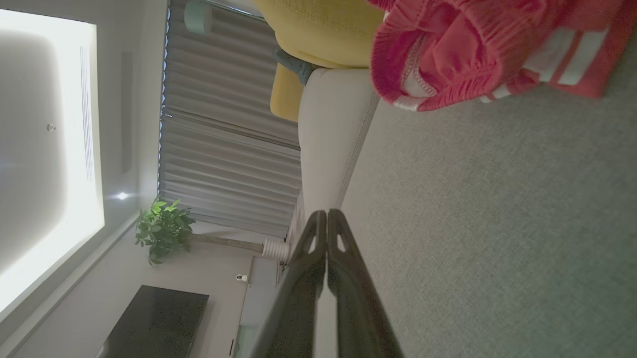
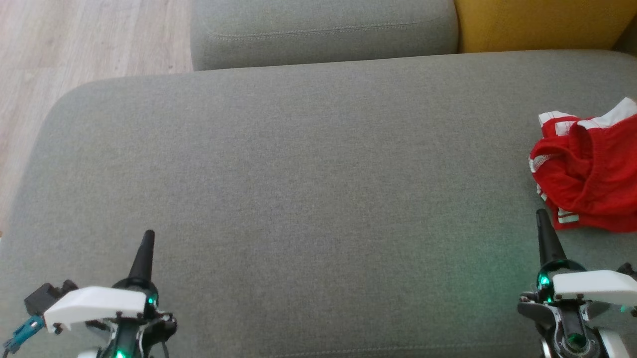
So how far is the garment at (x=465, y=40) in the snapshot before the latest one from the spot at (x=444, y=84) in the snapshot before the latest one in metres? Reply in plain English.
I get 0.03 meters.
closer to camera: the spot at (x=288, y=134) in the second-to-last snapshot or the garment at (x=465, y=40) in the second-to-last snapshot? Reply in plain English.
Closer: the garment at (x=465, y=40) in the second-to-last snapshot
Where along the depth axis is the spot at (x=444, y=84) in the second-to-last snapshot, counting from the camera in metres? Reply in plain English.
It's about 0.17 meters away.
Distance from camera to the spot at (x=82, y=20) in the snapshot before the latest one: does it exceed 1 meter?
Yep
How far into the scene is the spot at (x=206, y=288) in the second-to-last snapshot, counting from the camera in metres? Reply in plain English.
Estimated at 3.12 meters.
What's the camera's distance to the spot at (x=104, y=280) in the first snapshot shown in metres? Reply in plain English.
The depth is 2.86 meters.
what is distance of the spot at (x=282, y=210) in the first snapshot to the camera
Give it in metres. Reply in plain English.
That's 4.38 meters.
